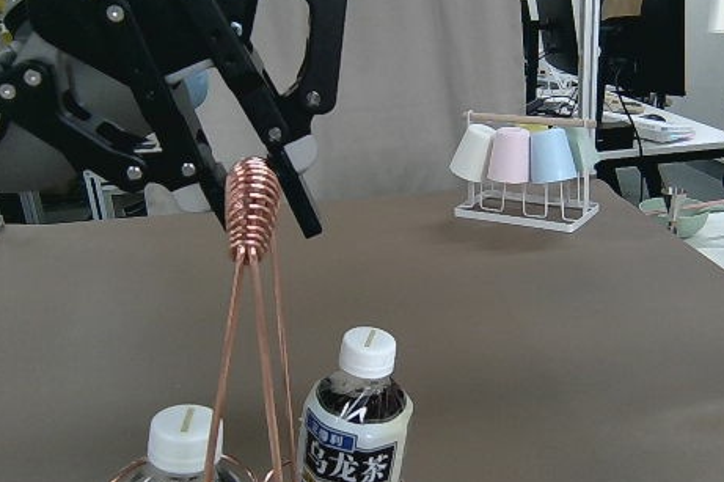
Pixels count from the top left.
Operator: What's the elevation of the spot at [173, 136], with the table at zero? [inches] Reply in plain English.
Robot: Its height is 14.0 inches.
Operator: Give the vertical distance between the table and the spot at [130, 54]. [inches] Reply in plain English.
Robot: Its height is 15.2 inches.
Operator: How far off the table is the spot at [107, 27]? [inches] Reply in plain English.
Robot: Its height is 15.5 inches.
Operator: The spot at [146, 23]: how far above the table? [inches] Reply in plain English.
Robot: Its height is 15.6 inches.
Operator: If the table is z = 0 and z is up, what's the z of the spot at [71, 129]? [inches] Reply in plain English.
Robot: Its height is 14.2 inches.
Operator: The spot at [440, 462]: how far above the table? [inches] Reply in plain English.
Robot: It's 0.0 inches up.
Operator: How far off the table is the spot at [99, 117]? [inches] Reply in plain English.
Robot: It's 14.3 inches up.
